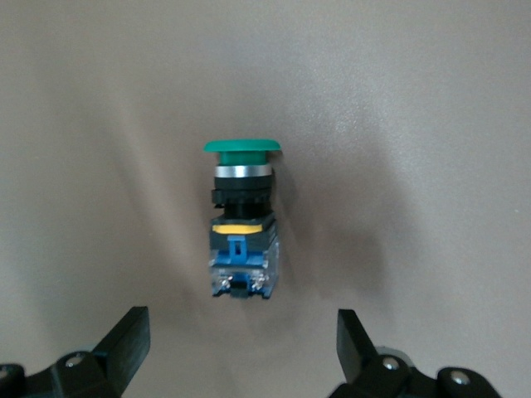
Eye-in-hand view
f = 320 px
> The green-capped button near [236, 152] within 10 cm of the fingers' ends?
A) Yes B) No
A) Yes
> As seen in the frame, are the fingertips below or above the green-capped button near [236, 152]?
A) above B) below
B) below
